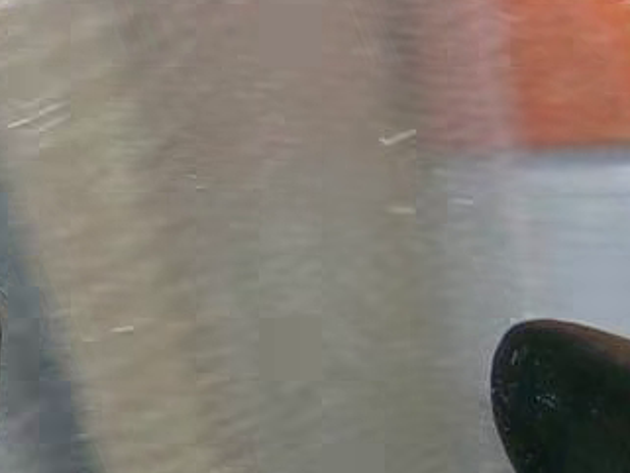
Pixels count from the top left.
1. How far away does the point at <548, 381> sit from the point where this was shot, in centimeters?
9.3
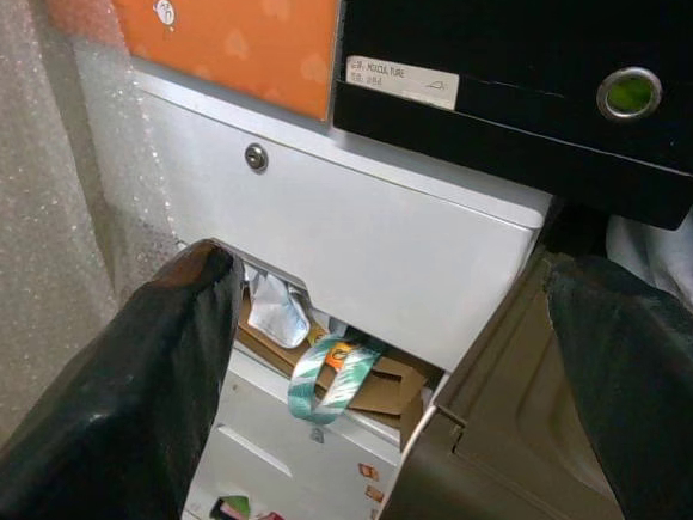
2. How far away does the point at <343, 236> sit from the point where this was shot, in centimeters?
36.9
